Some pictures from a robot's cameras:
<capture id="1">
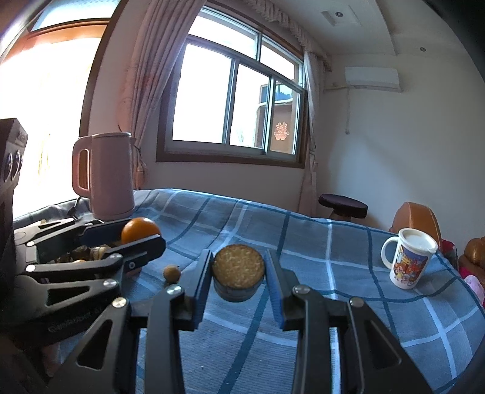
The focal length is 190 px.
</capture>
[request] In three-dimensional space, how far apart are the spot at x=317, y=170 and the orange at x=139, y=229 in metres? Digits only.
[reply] 2.69
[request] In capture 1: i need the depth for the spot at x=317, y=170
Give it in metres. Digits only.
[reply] 2.46
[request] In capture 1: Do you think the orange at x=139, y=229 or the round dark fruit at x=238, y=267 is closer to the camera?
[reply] round dark fruit
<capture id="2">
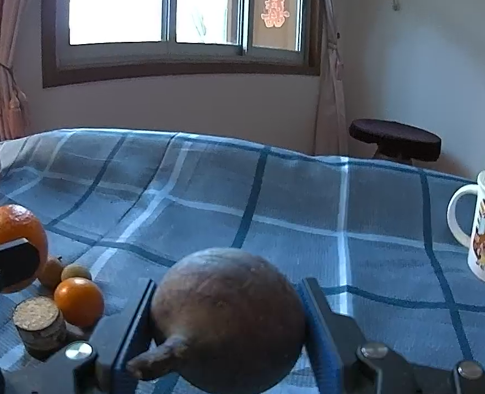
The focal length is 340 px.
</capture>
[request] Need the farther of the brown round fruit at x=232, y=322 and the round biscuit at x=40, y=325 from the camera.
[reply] round biscuit
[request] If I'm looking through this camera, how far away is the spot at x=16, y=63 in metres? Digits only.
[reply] 0.91
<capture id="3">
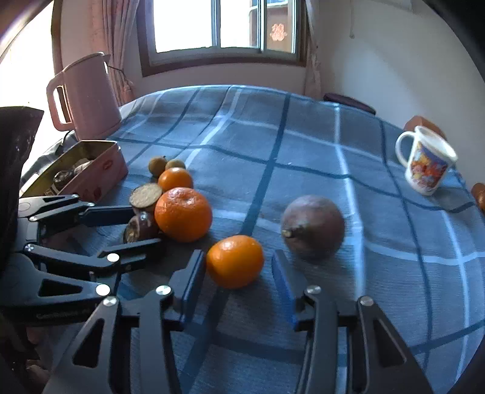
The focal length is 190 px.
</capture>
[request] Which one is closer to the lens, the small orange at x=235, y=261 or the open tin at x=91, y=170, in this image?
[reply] small orange
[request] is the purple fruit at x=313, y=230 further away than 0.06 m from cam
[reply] Yes.
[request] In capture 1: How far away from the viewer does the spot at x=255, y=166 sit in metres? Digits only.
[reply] 1.75
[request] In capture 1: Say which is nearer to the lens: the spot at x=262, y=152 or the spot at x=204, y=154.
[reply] spot at x=204, y=154
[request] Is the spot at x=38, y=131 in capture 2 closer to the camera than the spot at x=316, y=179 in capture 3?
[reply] No.
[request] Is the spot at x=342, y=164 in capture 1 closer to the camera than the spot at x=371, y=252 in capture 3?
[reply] No.
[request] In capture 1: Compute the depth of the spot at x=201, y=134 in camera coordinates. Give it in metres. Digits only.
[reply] 1.40
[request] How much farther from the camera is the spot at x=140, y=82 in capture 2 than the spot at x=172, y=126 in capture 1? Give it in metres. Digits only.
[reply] 0.18
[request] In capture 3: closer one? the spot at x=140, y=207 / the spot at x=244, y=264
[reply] spot at x=244, y=264
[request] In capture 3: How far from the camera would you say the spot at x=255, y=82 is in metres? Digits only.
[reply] 1.41
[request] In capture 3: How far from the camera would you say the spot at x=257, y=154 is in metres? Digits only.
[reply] 0.25
